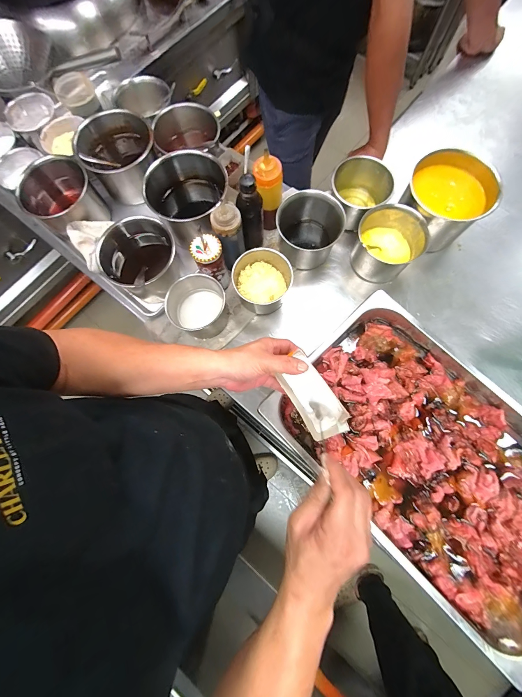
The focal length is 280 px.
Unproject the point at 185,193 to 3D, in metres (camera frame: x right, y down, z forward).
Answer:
(-0.192, -0.394, 0.703)

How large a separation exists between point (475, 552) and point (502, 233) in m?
0.694

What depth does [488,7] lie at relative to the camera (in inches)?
27.89

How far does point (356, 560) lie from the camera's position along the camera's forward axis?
0.249 metres

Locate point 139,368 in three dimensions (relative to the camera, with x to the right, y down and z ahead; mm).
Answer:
(-165, 28, 376)

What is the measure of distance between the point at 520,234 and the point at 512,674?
0.837 meters

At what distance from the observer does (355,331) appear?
566mm

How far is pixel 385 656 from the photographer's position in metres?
0.891

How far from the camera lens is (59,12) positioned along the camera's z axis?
2.968ft

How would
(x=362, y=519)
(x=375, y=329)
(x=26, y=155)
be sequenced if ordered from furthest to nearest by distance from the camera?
(x=26, y=155) > (x=375, y=329) > (x=362, y=519)

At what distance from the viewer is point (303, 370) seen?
382mm

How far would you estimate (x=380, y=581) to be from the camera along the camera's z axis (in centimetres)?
115.2

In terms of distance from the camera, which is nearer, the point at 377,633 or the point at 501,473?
the point at 501,473

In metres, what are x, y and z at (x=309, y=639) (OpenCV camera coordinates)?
(0.046, 0.276, 0.262)

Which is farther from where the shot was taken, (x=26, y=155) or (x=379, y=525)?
(x=26, y=155)

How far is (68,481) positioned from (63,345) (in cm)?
20.5

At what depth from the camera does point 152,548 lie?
26.3 cm

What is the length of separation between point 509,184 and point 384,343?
606 millimetres

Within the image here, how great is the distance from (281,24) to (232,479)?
1.080 meters

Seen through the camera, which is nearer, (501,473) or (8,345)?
(8,345)

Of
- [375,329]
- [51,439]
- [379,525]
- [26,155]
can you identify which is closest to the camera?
[51,439]

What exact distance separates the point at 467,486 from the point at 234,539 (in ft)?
1.343

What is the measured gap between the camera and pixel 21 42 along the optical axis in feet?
2.987
